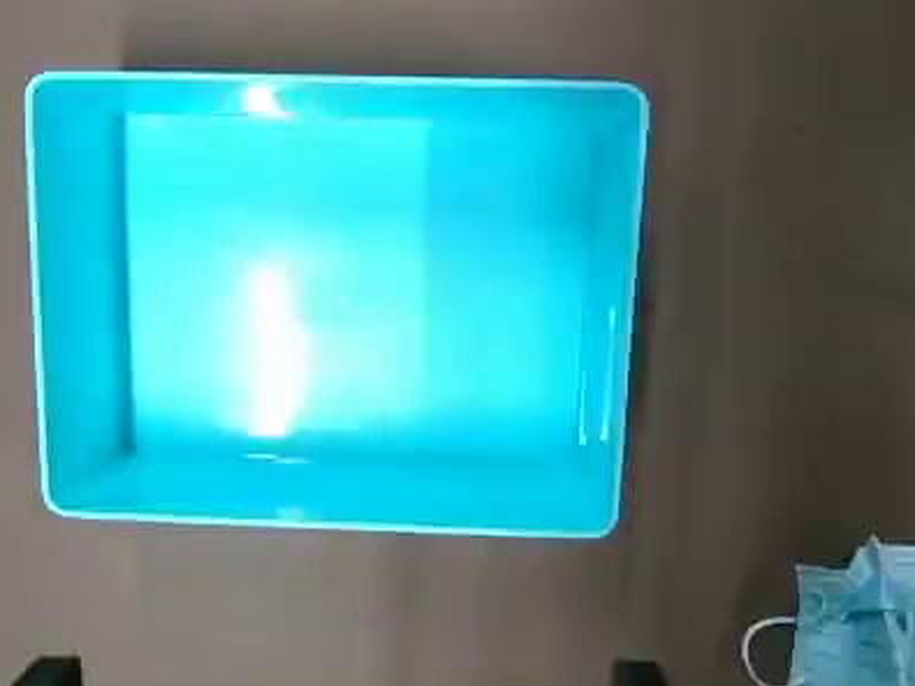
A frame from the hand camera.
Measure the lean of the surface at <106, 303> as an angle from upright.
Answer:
around 8°
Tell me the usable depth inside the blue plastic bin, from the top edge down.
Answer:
around 0.098m
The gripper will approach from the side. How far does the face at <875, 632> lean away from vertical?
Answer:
around 75°
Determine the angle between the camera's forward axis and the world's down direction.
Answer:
around 8°
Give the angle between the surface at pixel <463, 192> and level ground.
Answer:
around 0°
